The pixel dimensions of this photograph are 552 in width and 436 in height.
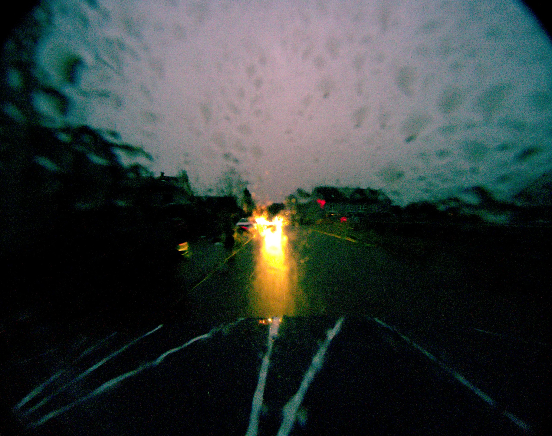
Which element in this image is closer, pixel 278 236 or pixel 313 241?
pixel 313 241

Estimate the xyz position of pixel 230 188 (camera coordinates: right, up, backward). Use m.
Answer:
(-3.15, 2.12, -13.11)

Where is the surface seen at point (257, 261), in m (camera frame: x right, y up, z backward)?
(-0.78, -1.66, -7.82)

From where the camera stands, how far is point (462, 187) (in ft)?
65.0

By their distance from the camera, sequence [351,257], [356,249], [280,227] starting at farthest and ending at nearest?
[280,227] → [356,249] → [351,257]

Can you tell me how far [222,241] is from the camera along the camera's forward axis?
40.4ft

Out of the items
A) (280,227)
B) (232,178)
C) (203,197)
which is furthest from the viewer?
(203,197)

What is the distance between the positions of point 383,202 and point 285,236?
5343 centimetres

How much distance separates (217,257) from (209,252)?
1.44 meters

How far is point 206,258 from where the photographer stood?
8195 millimetres

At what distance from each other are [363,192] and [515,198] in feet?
154

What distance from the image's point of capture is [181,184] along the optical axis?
3692 centimetres

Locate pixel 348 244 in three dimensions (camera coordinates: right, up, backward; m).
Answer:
(4.08, -1.42, -11.09)

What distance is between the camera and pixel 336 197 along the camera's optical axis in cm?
5550

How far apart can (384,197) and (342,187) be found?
13433mm

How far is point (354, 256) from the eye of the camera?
26.3ft

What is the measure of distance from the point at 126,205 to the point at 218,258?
59.8 ft

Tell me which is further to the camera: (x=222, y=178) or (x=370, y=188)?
(x=370, y=188)

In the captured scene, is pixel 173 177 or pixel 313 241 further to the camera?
pixel 173 177

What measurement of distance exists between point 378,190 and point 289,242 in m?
62.3

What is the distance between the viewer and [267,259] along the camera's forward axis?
26.4 ft

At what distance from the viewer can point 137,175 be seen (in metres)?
22.0

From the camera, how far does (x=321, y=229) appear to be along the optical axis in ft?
69.4
